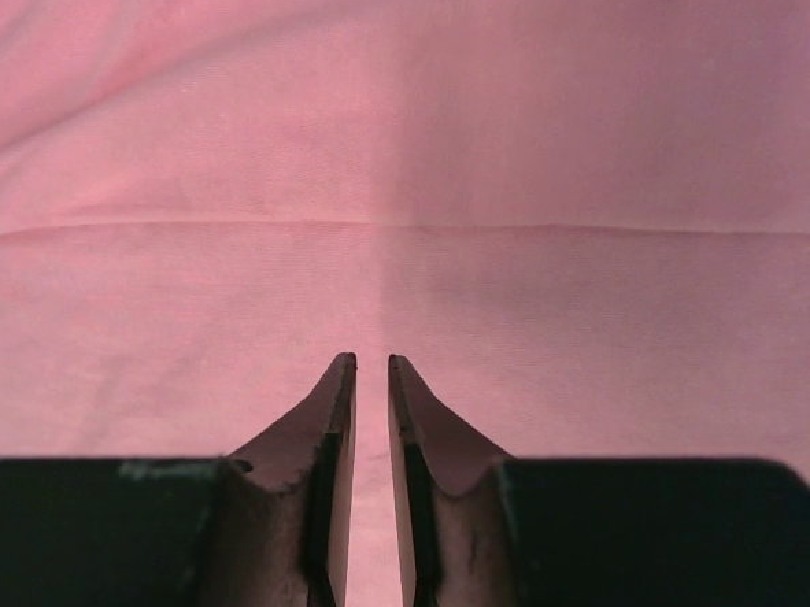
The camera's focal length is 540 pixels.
In this image, the pink cloth at column 522, row 177 sits on the gripper's right.
Measured along the approach axis, the fingertips are short of the pink cloth at column 522, row 177 by 0.043 meters.
